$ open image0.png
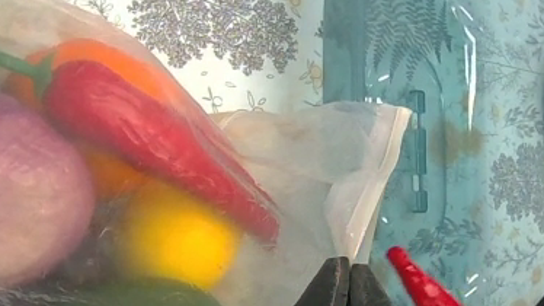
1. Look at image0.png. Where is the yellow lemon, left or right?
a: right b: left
b
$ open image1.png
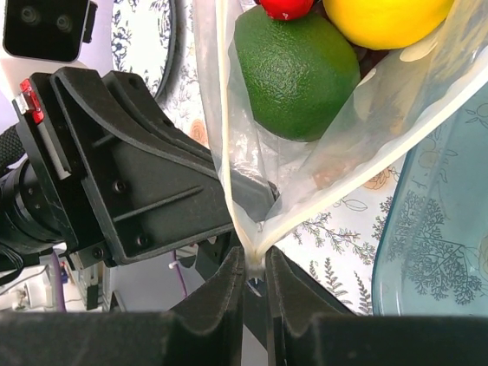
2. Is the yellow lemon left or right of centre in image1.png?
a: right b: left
a
